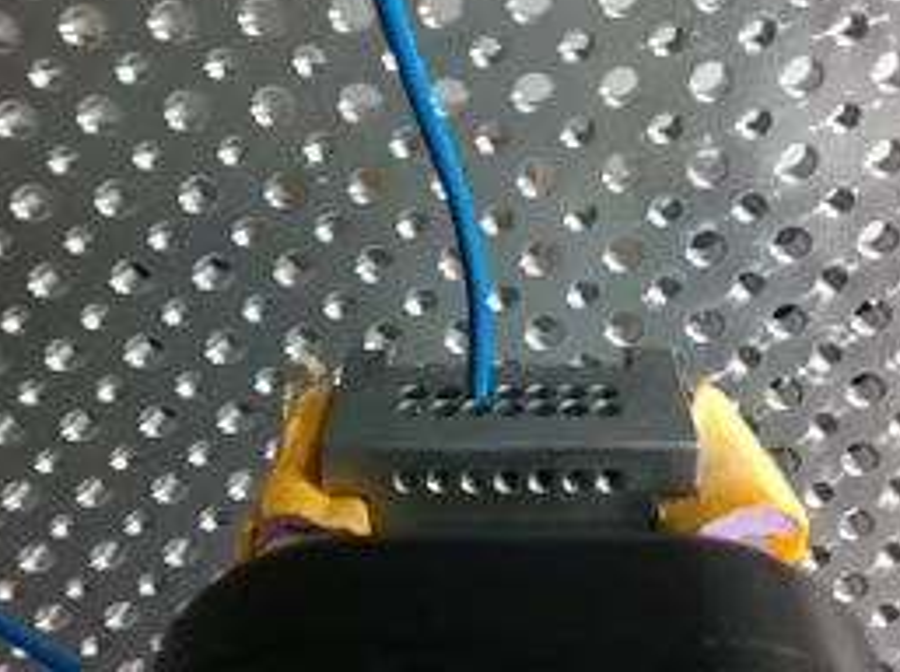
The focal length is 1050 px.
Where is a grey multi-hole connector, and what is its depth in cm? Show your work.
Position in the image: (562, 453)
Edge pixels: (323, 445), (694, 440)
Size in pixels = sqrt((694 - 323)^2 + (445 - 440)^2) = 371 px
Actual size: about 4.1 cm
Distance = focal length * actual size / size in pixels = 1050 * 4.1 / 371 = 11.6 cm
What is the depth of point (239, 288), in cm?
26.0
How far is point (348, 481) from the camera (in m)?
0.118
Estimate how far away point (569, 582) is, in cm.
8.2
